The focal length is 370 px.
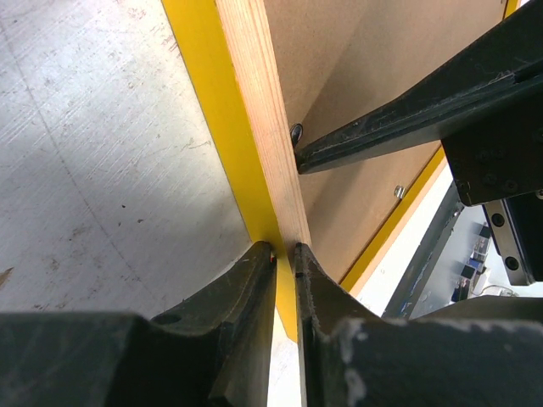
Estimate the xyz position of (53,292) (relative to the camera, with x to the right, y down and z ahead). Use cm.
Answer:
(-5.6, 2.3, 9.7)

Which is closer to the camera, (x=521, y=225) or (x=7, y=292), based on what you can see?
(x=7, y=292)

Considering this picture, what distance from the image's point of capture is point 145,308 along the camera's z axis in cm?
12.3

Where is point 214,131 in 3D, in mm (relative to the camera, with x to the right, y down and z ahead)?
(-18, -23, 117)

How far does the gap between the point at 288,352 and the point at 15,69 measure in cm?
20.0

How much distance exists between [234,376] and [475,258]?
1.06 m

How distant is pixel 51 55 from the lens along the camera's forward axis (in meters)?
0.08

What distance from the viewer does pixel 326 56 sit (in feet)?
0.47

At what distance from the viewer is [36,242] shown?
9.0 centimetres

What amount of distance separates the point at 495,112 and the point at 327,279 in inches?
3.71

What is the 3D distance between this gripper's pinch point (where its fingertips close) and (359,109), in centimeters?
8.1

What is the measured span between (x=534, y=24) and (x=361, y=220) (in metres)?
0.14

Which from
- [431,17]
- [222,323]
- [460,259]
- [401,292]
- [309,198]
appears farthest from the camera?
[460,259]

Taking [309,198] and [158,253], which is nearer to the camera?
[158,253]

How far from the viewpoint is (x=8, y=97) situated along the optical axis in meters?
0.08

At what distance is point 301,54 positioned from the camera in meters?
0.13

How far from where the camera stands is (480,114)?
128 mm

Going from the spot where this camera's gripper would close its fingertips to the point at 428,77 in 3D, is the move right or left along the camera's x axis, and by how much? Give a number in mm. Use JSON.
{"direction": "right", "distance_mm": 46}

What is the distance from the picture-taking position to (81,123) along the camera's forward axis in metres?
0.09

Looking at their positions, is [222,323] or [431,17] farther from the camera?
[431,17]

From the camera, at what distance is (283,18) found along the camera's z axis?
123 millimetres

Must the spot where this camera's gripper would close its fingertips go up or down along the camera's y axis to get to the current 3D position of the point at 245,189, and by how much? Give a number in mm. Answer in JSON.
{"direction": "up", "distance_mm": 24}

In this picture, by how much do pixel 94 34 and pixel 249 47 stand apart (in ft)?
0.11

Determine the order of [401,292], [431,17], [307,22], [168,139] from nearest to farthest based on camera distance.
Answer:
[168,139], [307,22], [431,17], [401,292]

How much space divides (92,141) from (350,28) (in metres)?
0.11

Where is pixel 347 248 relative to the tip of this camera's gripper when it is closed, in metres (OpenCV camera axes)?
(0.042, 0.009, 0.072)

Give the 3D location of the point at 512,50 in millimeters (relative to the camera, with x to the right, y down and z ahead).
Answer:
(72, -46, 104)
